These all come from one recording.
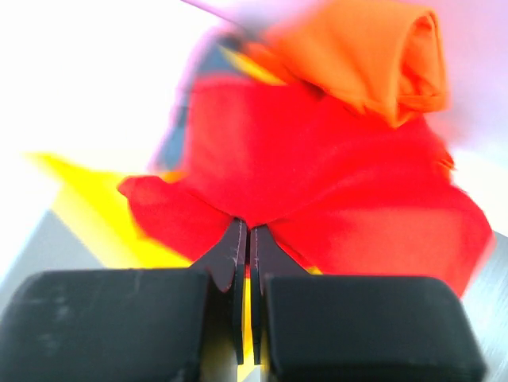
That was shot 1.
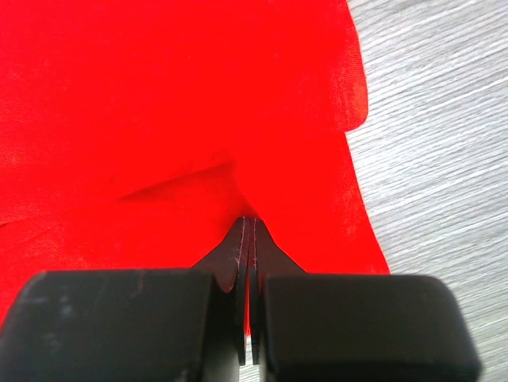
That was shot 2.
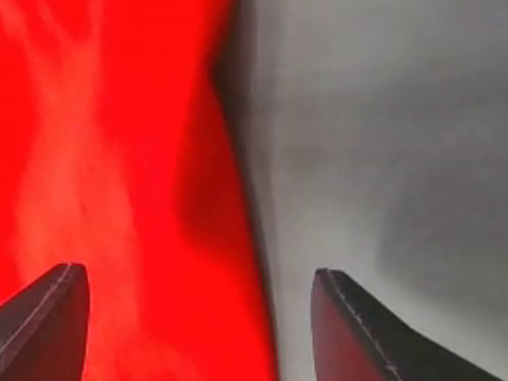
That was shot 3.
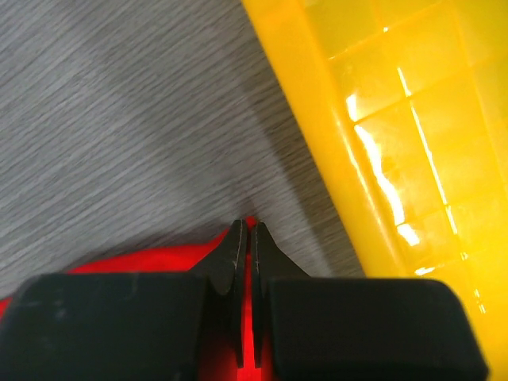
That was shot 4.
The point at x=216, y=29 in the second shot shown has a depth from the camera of 0.124 m.
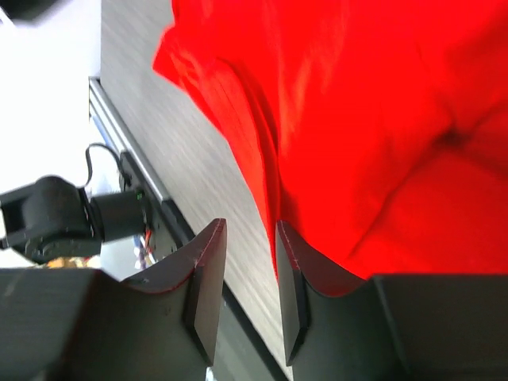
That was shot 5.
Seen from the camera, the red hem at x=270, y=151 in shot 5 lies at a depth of 0.187 m.
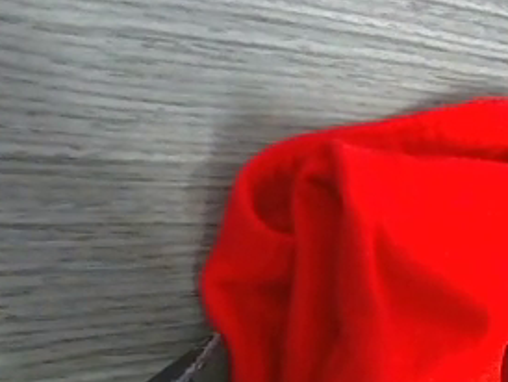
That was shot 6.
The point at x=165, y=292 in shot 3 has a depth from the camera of 0.173 m.
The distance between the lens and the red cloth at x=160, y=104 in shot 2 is 0.133 m.
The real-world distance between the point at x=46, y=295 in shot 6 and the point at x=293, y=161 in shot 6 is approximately 0.052 m.
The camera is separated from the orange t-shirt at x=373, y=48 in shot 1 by 0.191 m.
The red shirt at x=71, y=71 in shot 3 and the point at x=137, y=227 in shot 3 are 0.039 m apart.
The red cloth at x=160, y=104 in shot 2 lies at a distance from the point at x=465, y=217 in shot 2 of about 0.161 m.
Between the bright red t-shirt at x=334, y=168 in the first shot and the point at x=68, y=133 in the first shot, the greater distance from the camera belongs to the point at x=68, y=133 in the first shot.
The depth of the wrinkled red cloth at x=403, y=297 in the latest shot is 0.138 m.
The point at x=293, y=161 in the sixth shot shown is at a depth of 0.147 m.
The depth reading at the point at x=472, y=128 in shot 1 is 0.276 m.
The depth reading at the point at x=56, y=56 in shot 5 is 0.526 m.
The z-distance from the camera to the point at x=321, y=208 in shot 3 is 0.161 m.
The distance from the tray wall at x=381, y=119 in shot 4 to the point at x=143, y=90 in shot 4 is 0.105 m.
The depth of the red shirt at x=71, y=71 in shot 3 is 0.172 m.
